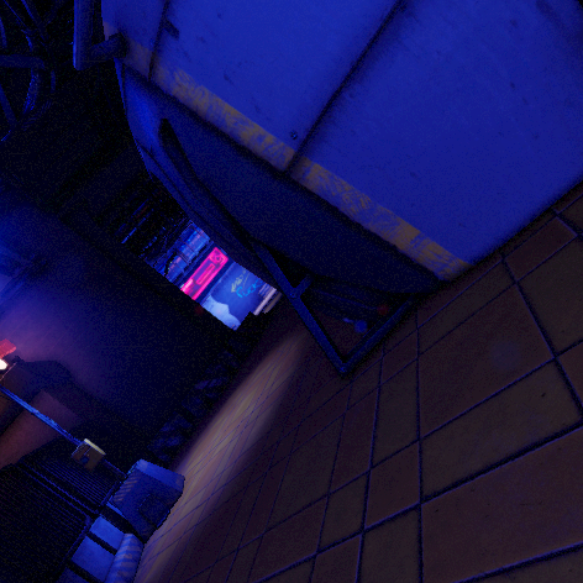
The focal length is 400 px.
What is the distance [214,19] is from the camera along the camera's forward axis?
9.46 feet

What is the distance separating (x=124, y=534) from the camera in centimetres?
704

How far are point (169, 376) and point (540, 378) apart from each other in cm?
1570

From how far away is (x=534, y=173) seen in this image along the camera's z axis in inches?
113

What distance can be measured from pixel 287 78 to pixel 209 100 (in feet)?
2.37

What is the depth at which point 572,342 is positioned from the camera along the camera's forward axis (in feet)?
6.35

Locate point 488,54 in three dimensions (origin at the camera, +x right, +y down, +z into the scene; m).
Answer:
(1.18, -1.41, 2.49)

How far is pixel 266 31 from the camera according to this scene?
2.74 metres

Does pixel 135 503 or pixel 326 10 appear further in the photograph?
pixel 135 503

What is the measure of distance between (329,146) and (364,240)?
2.85 feet

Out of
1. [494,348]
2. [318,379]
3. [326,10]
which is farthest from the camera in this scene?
[318,379]

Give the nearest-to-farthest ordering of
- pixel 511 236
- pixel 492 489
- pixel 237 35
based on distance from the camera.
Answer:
pixel 492 489 → pixel 237 35 → pixel 511 236

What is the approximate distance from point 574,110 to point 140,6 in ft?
11.0

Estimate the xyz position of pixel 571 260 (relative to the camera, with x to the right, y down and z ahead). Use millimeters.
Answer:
(1639, -179, 2397)

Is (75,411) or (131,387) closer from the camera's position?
(75,411)

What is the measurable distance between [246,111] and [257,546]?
3.50 m

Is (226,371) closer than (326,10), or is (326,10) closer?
(326,10)

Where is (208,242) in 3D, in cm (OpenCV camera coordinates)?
(-754, -431, 3544)

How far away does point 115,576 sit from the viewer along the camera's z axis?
5692mm

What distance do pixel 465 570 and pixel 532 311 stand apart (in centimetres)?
146

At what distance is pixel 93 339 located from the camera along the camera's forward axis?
51.1ft

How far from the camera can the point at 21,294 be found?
1526 cm

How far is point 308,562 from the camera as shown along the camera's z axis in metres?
2.45
